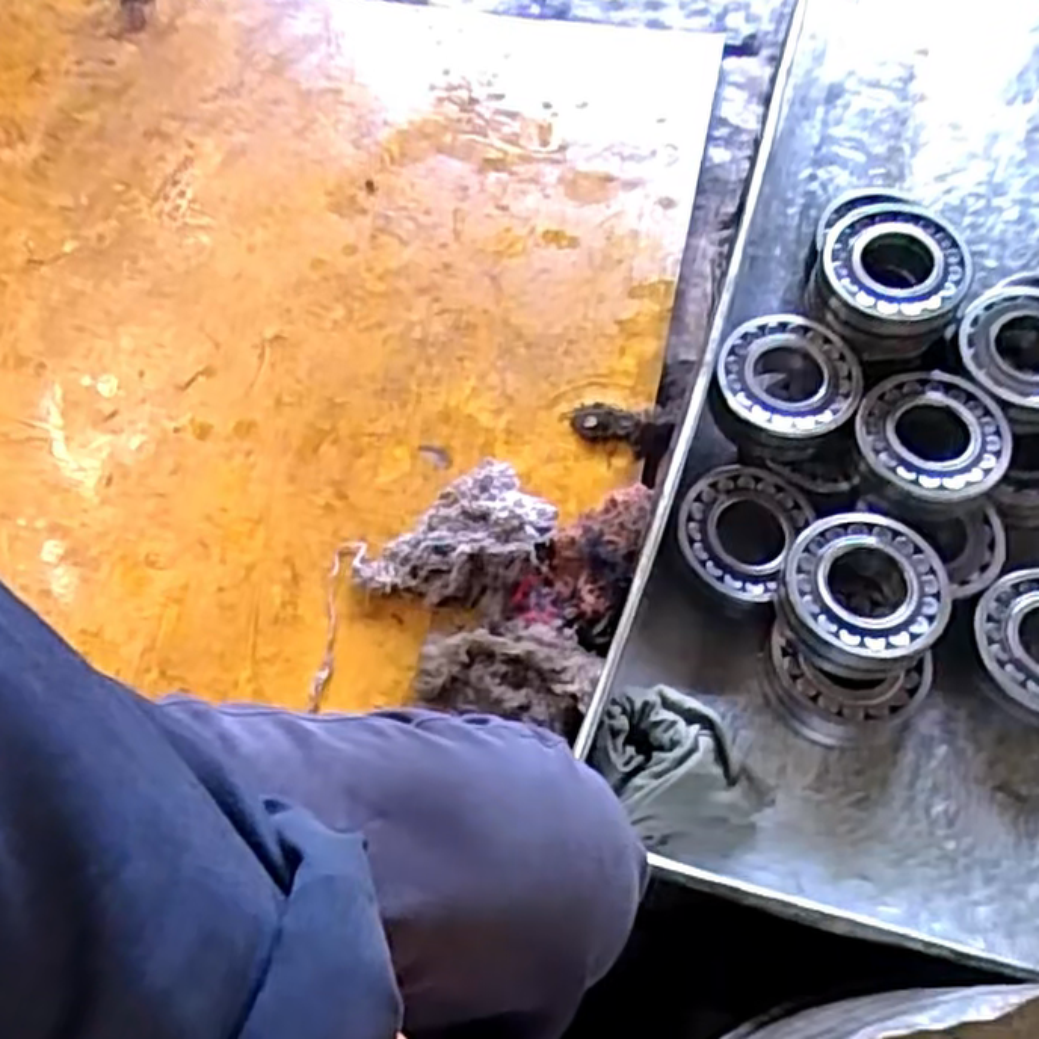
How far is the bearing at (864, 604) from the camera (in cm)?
69.1
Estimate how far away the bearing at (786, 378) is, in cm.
75.1
